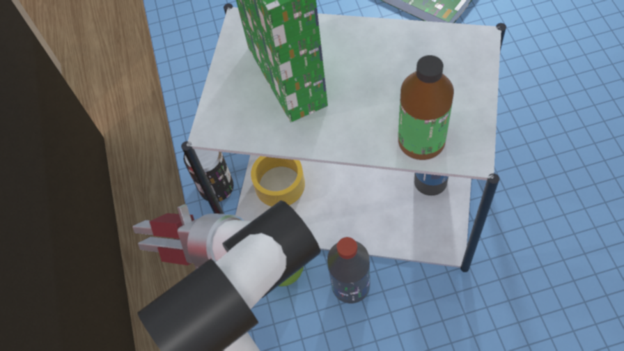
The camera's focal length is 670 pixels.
(1) Does the bottle at (349, 270) appear closer to the camera than the spot at pixel (306, 180) in this picture? Reply YES or NO.
Solution: YES.
(2) Estimate the distance between the camera and the spot at pixel (301, 195). Report lengths in mm.
Solution: 1215 millimeters.
(3) Compare the depth of the spot at pixel (359, 11) and the spot at pixel (355, 257). Which is farther?
Solution: The spot at pixel (359, 11).
(4) Please tell me the depth of the spot at pixel (309, 166) as seen from the camera. Report lengths in mm.
Solution: 1243 millimeters.
(5) Depth of the spot at pixel (279, 336) from the viewer in mm?
Solution: 1101 millimeters.
(6) What's the camera depth reading for the spot at pixel (301, 274) in mm?
Solution: 1149 millimeters.
